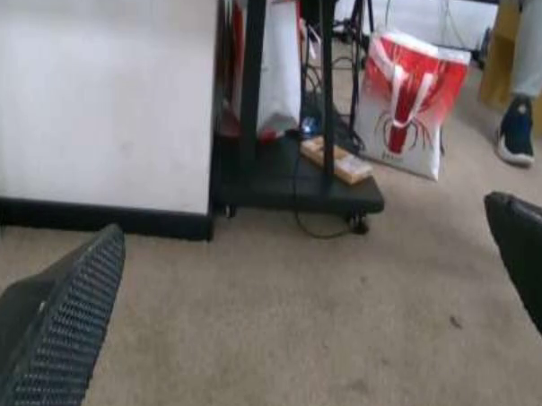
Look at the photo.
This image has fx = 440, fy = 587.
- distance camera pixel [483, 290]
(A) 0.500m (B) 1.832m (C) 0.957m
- (C)
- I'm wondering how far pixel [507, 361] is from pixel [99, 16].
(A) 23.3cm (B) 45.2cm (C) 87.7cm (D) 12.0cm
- (C)
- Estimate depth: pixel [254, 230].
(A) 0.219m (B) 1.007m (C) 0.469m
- (B)
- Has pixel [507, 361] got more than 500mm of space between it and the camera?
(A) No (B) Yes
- (B)
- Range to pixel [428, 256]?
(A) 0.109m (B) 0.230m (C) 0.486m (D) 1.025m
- (D)
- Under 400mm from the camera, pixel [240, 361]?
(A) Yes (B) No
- (B)
